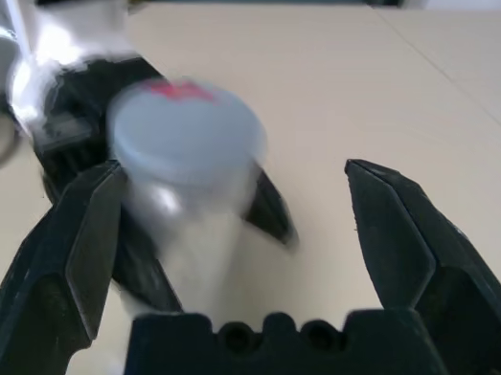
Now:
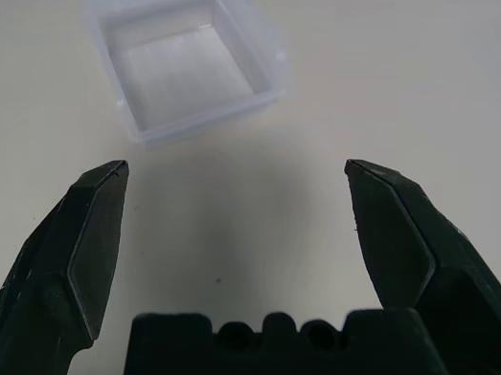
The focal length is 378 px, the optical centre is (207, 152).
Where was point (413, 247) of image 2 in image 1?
on the gripper
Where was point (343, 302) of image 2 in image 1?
out of view
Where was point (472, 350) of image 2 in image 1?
on the gripper
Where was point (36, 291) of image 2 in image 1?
on the gripper
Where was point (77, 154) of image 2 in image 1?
out of view
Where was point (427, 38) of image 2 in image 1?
out of view
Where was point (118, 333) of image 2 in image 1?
out of view
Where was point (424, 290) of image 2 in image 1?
on the gripper
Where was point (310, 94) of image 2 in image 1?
out of view
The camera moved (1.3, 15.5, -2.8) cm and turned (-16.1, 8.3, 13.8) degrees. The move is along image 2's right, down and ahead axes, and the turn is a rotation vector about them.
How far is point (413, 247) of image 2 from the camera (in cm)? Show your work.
Same point in image 1: it moves with the camera, so can't triangulate
Estimated depth ≈ 8.5 cm
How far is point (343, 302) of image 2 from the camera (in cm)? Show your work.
Same point in image 1: out of view, so can't triangulate
Estimated depth ≈ 19.2 cm
